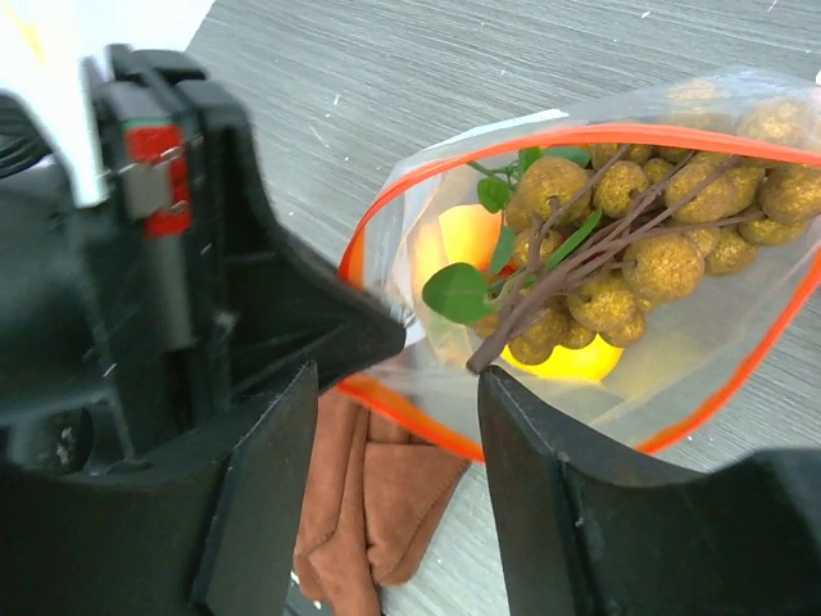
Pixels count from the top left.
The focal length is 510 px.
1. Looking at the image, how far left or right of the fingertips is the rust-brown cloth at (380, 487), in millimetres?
Should be 14 mm to the left.
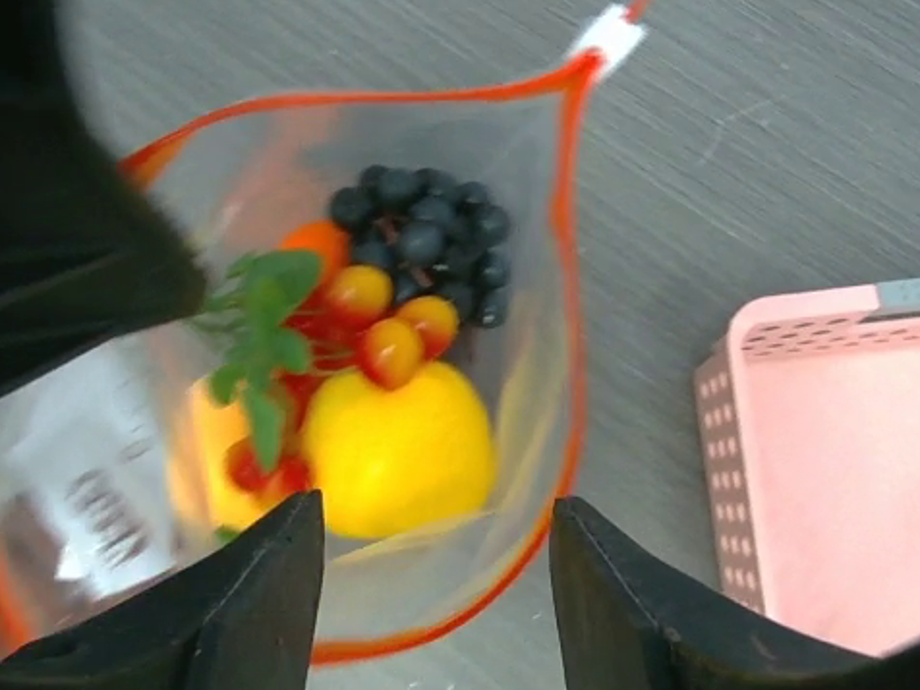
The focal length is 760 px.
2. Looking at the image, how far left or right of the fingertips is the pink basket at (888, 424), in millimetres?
Should be 228 mm to the right.
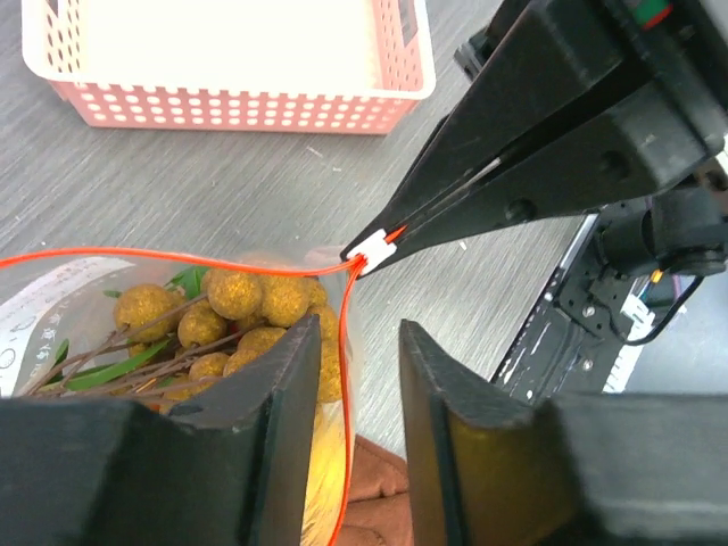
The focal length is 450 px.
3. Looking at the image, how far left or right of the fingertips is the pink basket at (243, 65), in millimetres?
Should be 112 mm to the left.
